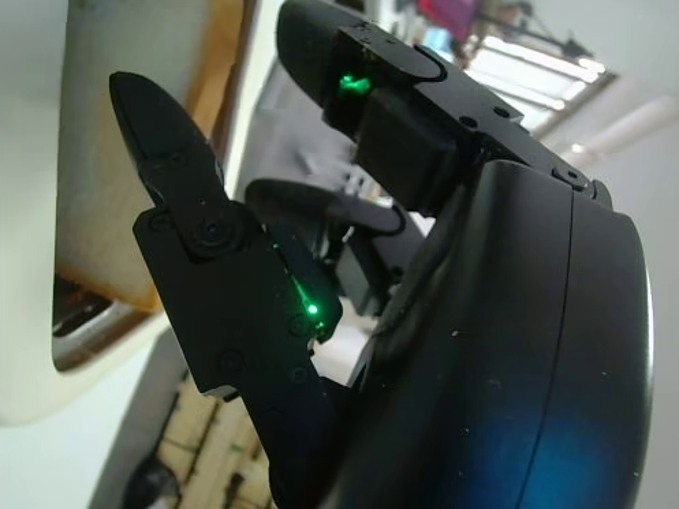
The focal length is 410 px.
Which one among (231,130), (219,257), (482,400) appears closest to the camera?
(482,400)

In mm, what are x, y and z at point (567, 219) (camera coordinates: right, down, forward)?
(40, -6, 70)

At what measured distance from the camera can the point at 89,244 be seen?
0.14 m

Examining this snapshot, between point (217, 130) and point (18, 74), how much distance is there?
0.10 meters

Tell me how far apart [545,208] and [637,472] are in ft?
0.14

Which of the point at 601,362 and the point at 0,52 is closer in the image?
the point at 601,362

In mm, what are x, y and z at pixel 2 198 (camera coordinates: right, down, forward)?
(-76, -13, 95)

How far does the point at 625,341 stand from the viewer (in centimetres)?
6.0

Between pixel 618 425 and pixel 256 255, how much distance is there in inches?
2.50

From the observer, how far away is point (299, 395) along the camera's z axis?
0.07 meters

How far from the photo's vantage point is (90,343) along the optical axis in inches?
5.98

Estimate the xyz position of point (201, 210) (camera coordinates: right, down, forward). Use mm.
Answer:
(-27, -8, 81)

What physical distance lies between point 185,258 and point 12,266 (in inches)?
2.35

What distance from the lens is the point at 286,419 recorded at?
0.07 metres

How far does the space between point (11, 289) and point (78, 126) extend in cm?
5.1

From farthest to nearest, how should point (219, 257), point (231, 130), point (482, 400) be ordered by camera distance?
point (231, 130), point (219, 257), point (482, 400)

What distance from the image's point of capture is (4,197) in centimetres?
9.5

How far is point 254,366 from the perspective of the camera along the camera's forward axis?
0.234 feet

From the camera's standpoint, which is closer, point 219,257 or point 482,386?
point 482,386

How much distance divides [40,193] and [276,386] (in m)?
0.08

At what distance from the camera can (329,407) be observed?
0.225ft

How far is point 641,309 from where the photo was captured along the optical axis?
0.212 feet

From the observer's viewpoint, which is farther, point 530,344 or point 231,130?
point 231,130
